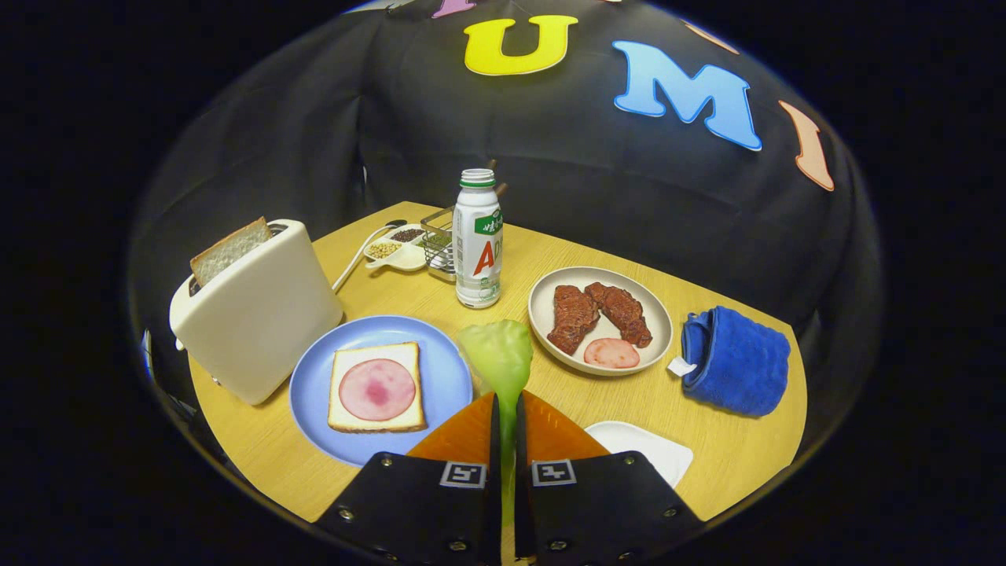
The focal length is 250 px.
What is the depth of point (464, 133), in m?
0.512
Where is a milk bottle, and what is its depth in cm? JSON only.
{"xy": [479, 244], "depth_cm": 29.4}
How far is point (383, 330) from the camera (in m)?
0.282
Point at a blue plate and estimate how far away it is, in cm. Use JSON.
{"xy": [447, 377], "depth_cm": 24.1}
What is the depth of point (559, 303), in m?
0.341
